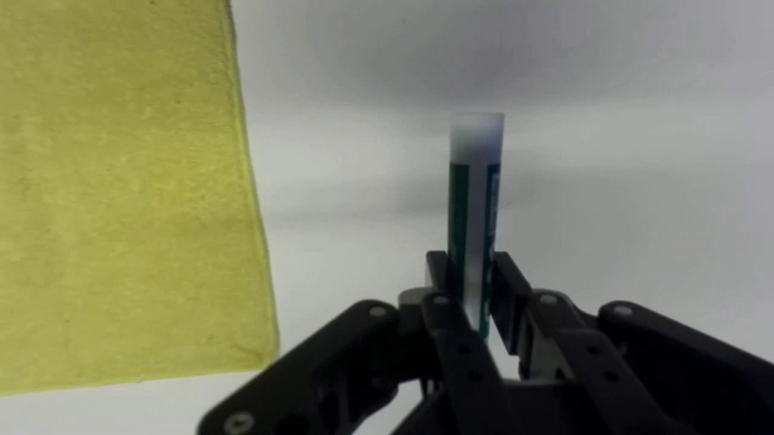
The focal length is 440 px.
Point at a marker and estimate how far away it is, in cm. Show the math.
Position in the image: (476, 125)
Edge pixels: (448, 222), (495, 225)
Apparent span = sqrt((495 - 448)^2 + (225 - 222)^2) = 47 px
Real span ≈ 1.6 cm
Depth = focal length * real span / apparent span = 440 * 1.6 / 47 = 15.0 cm
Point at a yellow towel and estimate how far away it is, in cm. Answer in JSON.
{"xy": [138, 302], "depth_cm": 28.8}
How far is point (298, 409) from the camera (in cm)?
8.7
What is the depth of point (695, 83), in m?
0.261
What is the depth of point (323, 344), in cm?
10.5
